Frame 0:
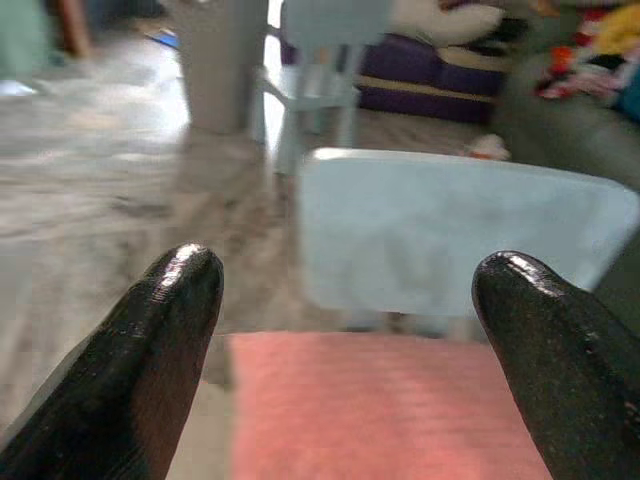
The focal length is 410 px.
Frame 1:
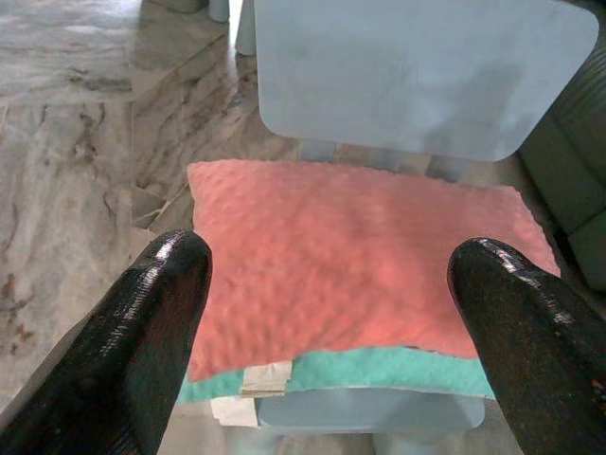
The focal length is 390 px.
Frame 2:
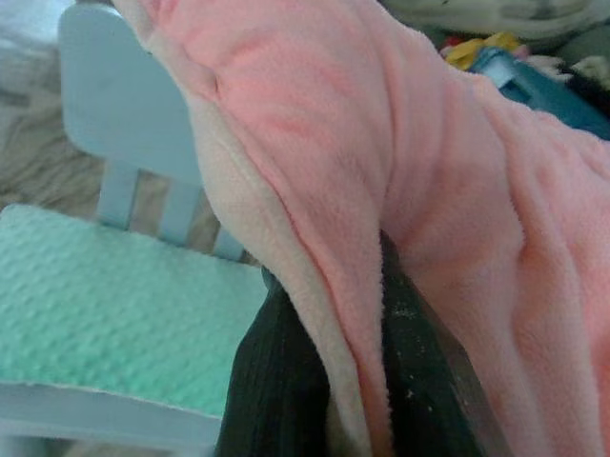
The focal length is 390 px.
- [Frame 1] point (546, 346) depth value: 2.6 in
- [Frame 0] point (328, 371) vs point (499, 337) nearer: Point (499, 337)
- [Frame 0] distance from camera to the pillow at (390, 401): 16.4 in
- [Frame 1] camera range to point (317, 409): 18.4 in
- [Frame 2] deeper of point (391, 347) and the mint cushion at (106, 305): The mint cushion at (106, 305)
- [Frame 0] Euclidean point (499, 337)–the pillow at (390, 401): 13.9 in
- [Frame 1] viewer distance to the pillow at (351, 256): 15.3 in
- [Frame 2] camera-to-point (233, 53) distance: 3.6 in
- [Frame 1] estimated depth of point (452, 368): 18.0 in
